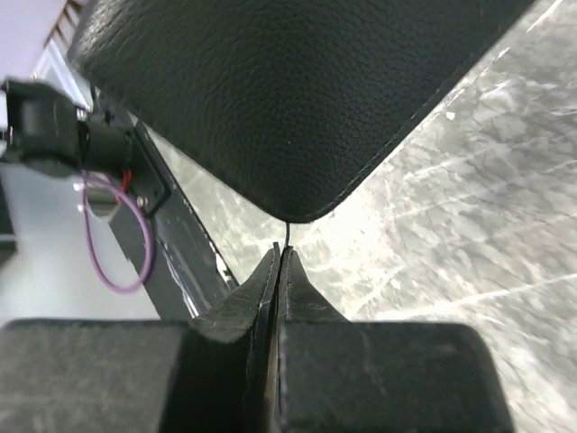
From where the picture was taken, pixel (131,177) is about 45.4 cm away.
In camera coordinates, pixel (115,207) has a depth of 47.3 cm.
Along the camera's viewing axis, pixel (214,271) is 38.9 cm out.
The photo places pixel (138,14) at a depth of 9.6 cm.
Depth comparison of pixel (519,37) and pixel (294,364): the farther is pixel (519,37).
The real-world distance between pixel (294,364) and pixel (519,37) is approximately 31.5 cm.
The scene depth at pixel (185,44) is 9.9 cm.
